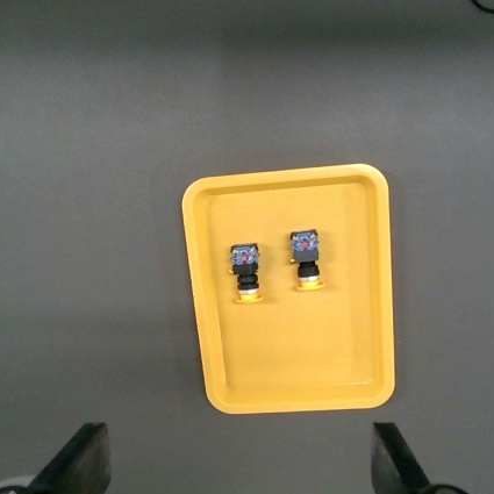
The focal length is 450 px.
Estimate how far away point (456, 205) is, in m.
0.586
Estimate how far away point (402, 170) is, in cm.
58.2
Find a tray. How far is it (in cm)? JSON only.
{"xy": [313, 349], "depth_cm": 64.5}
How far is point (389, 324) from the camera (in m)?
0.602
